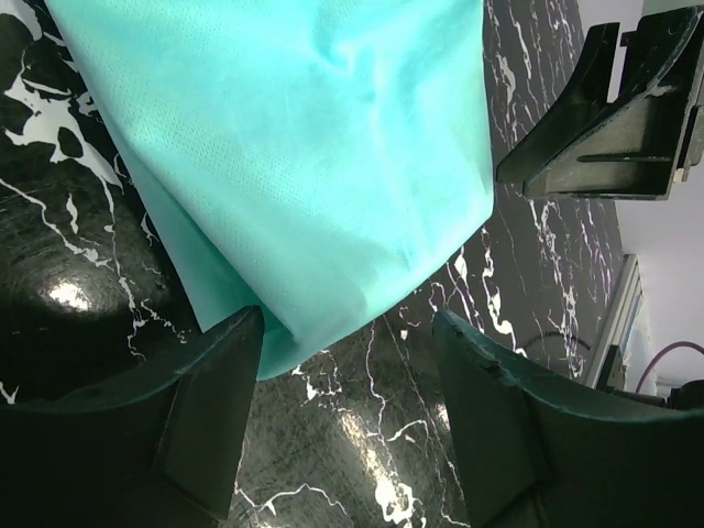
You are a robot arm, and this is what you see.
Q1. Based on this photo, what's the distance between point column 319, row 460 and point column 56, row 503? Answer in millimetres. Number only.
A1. 172

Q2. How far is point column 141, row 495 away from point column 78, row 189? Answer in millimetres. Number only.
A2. 109

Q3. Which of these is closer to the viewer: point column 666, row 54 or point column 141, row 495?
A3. point column 141, row 495

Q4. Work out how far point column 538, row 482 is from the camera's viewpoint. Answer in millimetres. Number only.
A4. 70

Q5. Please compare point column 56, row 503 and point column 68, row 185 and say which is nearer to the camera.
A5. point column 56, row 503

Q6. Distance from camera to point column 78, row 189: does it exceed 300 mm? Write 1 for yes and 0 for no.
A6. 0

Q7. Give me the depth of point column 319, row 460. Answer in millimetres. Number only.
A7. 210

